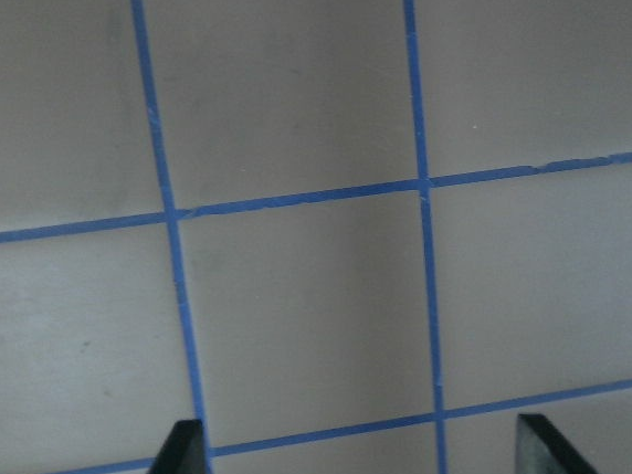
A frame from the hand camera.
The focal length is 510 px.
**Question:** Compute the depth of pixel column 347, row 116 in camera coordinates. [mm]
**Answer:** ~476 mm.

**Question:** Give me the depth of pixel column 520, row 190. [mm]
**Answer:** ~501 mm.

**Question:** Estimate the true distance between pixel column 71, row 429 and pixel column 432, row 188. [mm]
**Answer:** ~419 mm.

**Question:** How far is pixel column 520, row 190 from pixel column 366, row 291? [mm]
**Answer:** ~180 mm.

